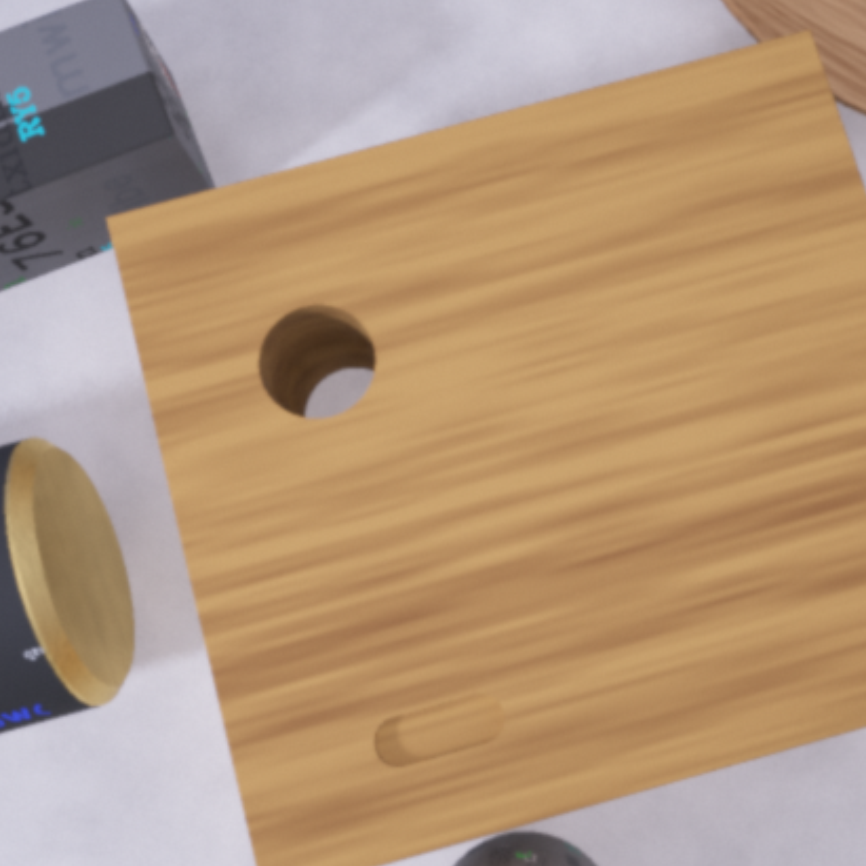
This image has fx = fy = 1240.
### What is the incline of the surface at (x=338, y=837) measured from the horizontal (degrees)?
0 deg

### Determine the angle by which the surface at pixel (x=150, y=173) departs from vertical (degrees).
0 deg

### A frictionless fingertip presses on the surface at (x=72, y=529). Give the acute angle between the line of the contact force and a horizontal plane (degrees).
0 deg

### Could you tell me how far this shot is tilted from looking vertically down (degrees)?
13 deg

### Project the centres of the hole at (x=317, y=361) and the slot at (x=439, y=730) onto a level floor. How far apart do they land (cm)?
10 centimeters

